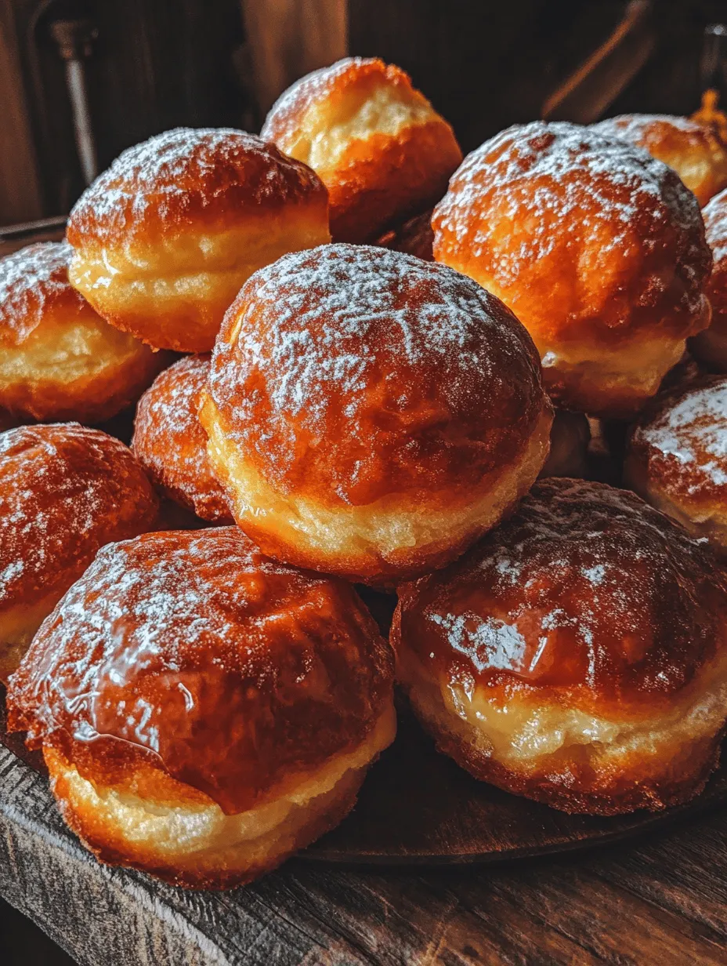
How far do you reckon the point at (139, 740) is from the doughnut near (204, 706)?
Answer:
Best guess: 1.5 cm.
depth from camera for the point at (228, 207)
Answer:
Roughly 32.1 cm from the viewpoint.
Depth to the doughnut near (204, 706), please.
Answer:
It's roughly 24.2 cm from the lens.
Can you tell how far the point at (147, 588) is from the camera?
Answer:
Depth: 26.2 cm.
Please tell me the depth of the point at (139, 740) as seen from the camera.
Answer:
It's 23.9 cm away.
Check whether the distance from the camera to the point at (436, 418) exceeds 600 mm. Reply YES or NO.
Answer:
NO
